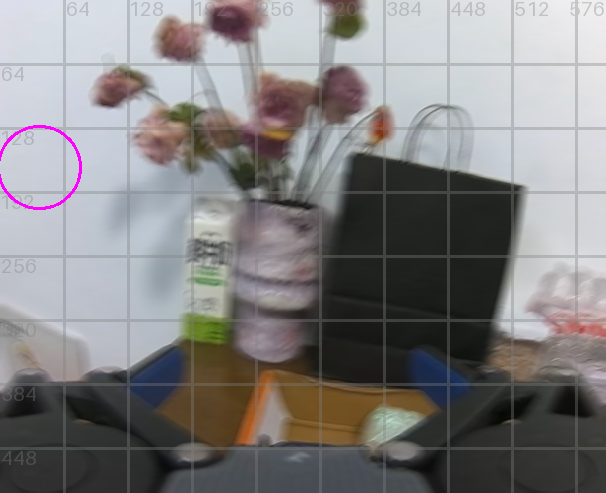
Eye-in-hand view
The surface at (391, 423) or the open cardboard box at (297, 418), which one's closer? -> surface at (391, 423)
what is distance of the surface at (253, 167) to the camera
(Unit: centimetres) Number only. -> 48.8
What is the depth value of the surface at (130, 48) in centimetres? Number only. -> 60.5
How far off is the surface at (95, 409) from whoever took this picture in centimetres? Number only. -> 7.8
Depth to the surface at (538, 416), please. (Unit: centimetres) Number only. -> 6.0
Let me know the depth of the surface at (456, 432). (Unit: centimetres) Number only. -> 6.4
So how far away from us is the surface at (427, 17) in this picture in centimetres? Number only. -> 50.0
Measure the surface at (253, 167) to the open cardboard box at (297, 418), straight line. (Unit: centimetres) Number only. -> 33.4
